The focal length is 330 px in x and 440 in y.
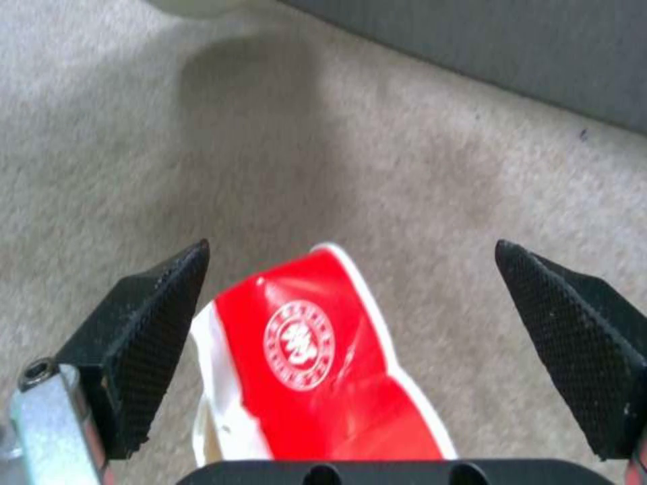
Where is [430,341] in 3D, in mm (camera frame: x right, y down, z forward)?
(85, 60, 269)

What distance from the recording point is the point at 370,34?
1.404 ft

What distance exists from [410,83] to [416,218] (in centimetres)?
15.8

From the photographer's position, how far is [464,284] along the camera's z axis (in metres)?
0.302

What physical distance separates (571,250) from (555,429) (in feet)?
0.536

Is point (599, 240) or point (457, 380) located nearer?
point (457, 380)

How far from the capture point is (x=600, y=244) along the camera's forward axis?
1.142ft

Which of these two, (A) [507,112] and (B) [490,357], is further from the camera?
(A) [507,112]

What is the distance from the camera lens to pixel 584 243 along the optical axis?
0.347 metres

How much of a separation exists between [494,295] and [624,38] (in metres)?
0.255

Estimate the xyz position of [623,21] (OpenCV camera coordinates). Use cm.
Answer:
(30.5, -17.3, 33.5)

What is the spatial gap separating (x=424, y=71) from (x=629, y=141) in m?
0.265

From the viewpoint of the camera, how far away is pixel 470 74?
411mm

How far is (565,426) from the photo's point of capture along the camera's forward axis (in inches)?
9.77

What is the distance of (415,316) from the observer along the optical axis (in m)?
0.278

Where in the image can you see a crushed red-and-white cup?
[310,350]

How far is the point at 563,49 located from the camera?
0.363 m
